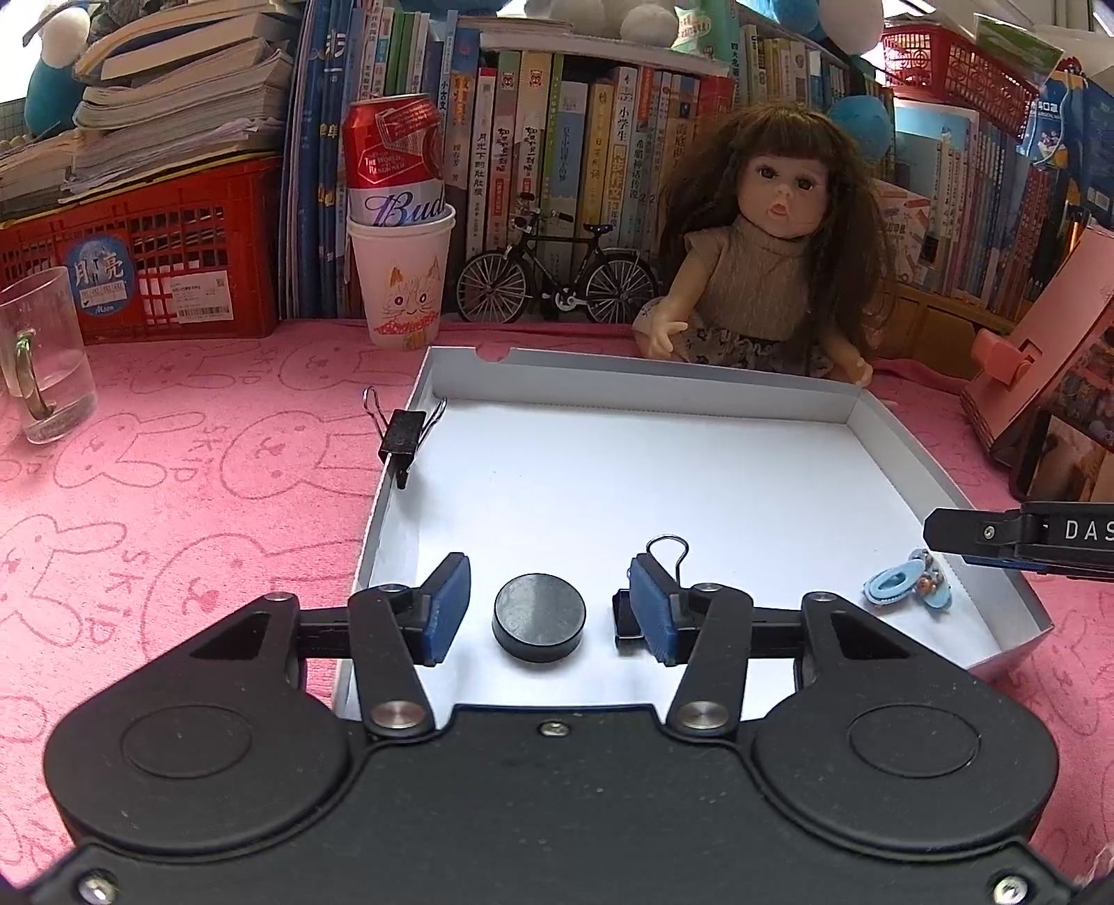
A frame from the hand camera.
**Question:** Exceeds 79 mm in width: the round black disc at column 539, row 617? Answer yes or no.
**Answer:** no

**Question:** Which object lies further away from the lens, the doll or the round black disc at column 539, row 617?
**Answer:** doll

